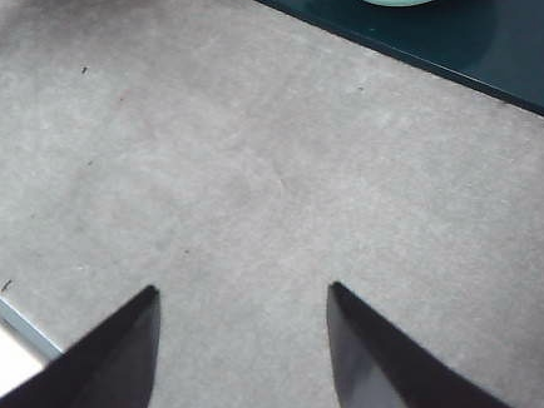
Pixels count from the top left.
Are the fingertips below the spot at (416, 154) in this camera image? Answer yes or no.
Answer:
yes
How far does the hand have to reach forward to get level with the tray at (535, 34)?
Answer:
roughly 22.7 cm
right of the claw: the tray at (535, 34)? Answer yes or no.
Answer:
yes
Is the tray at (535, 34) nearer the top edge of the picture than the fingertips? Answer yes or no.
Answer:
yes
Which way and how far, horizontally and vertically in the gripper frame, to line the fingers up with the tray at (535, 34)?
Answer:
16.9 cm to the right; 2.6 cm up
